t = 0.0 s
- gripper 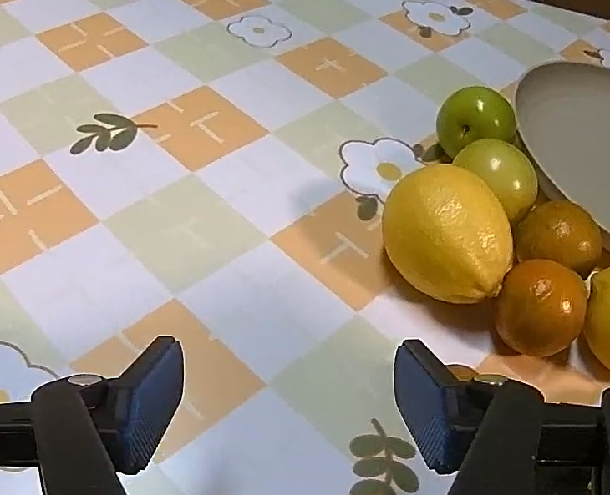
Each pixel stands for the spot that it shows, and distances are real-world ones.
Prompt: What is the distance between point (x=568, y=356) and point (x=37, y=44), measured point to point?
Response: ~360 millimetres

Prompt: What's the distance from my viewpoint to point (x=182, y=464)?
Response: ~219 millimetres

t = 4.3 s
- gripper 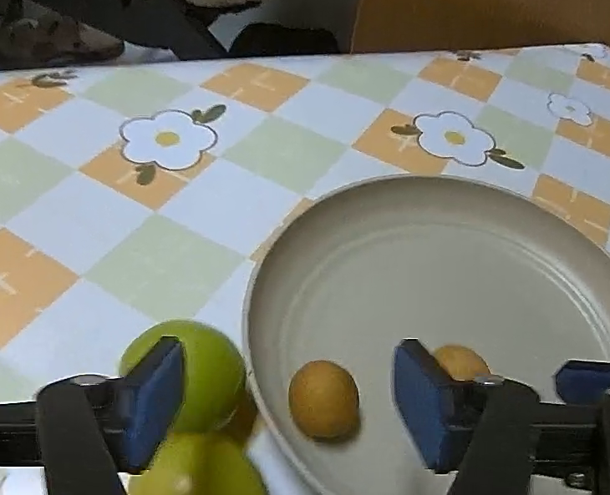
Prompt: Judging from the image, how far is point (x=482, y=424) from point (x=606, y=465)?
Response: ~24 millimetres

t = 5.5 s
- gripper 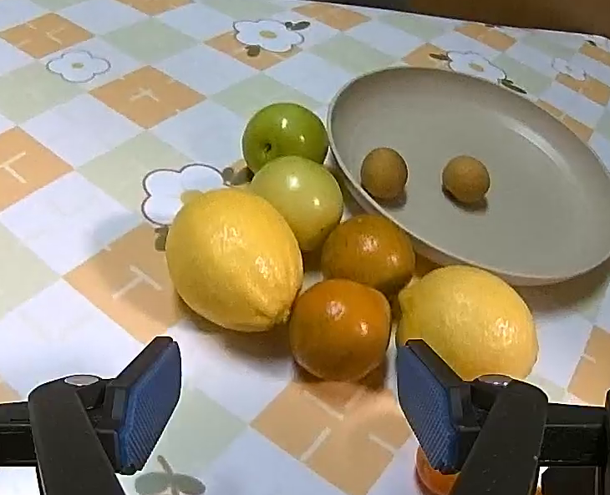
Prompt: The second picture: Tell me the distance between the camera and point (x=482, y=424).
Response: ~93 millimetres

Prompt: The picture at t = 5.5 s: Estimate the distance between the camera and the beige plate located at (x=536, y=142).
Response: ~427 millimetres

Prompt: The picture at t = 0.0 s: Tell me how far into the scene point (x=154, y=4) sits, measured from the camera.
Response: ~415 millimetres

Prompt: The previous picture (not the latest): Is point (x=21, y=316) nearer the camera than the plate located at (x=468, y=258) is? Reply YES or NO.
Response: YES

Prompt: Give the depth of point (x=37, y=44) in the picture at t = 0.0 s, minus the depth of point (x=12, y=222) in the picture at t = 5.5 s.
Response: 70 millimetres

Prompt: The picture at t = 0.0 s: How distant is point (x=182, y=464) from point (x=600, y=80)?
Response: ~390 millimetres

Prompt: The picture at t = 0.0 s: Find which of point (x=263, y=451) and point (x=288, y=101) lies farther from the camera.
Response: point (x=288, y=101)

